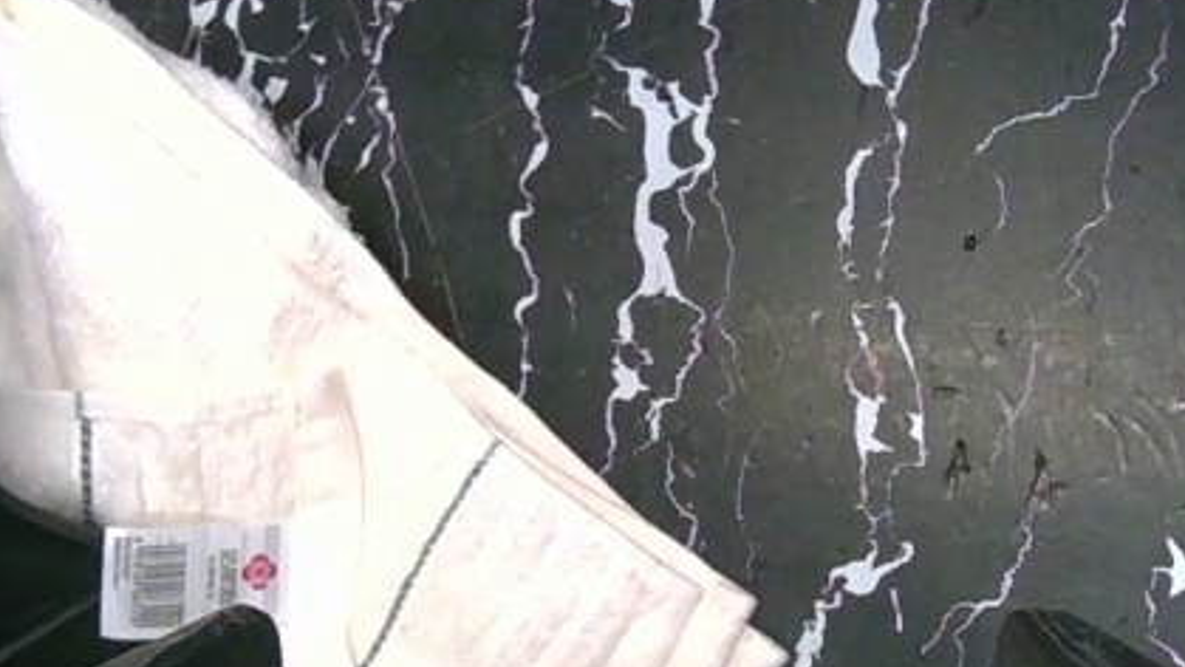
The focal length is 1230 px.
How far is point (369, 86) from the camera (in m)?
0.348
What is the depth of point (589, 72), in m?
0.335
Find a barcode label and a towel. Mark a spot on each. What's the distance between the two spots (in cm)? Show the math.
Barcode label: pixel (193, 569), depth ≈ 30.1 cm
Towel: pixel (210, 377), depth ≈ 30.7 cm
Difference in the image plane ≈ 4.8 cm
Depth difference = 30.7 − 30.1 = 0.6 cm
Distance = √(difference in the image plane² + depth difference²) = √(4.8² + 0.6²) = 4.8 cm
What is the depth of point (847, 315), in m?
0.320
